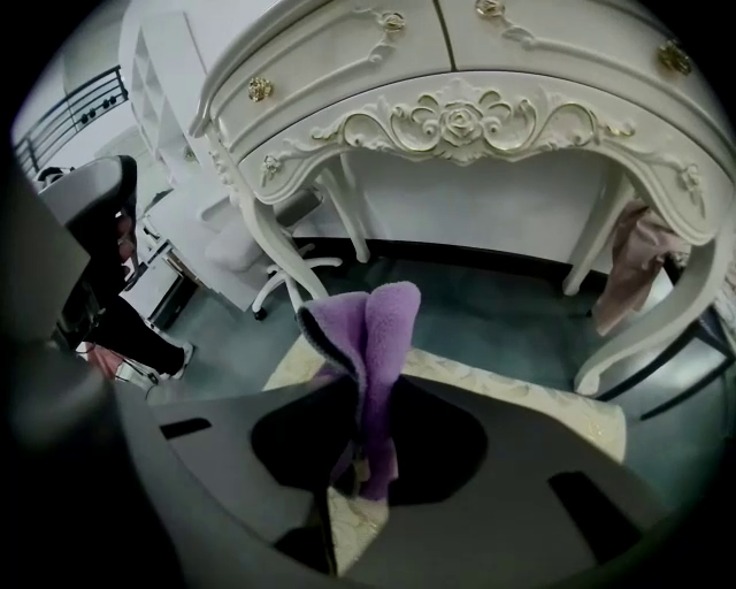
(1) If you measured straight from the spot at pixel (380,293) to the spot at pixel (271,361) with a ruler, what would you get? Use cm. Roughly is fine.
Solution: 81 cm
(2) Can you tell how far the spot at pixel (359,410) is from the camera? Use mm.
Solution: 95 mm
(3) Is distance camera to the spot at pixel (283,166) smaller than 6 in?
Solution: no
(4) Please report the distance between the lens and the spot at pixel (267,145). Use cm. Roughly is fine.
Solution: 18 cm
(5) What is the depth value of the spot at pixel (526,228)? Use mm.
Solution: 470 mm
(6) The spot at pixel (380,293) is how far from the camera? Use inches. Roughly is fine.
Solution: 4 in
